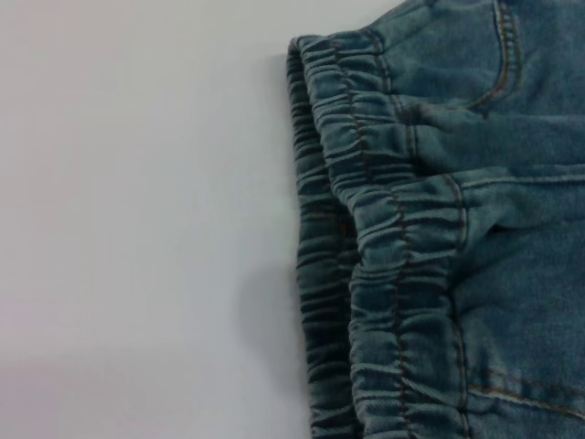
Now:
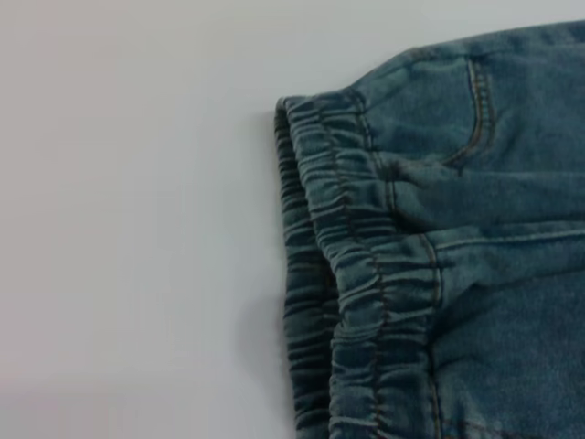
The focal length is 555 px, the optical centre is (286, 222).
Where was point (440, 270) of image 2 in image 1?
[465, 209]
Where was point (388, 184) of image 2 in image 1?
[409, 128]
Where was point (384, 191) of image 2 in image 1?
[405, 135]
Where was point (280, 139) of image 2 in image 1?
[292, 83]
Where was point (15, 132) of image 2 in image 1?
[18, 76]
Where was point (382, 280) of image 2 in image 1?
[404, 218]
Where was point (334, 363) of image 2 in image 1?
[353, 307]
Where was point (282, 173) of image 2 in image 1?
[295, 118]
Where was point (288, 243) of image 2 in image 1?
[301, 192]
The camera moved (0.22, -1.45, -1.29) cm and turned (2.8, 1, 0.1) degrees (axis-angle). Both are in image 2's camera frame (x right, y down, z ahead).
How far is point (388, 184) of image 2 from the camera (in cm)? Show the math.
Same point in image 1: (409, 128)
Lens distortion: small
With the camera's turn undone = (409, 128) rotated by (-2.8, -1, -0.1) degrees = (398, 156)
Shift in y = 156 - 184 = -28 px
Pixels from centre = 156 - 222 = -66 px
Depth = (focal length * move down - pixels from centre * move ahead) / shift = (555 * (-1.45) - (-66) * (-1.29)) / (-28) = (-804.75 - 85.14) / (-28) = -889.89 / (-28) = 31.8 cm
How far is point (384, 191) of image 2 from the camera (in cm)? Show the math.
Same point in image 1: (405, 135)
Lens distortion: small
With the camera's turn undone = (405, 135) rotated by (-2.8, -1, -0.1) degrees = (394, 163)
Shift in y = 163 - 191 = -28 px
Pixels from centre = 163 - 222 = -59 px
Depth = (focal length * move down - pixels from centre * move ahead) / shift = (555 * (-1.45) - (-59) * (-1.29)) / (-28) = (-804.75 - 76.11) / (-28) = -880.86 / (-28) = 31.5 cm
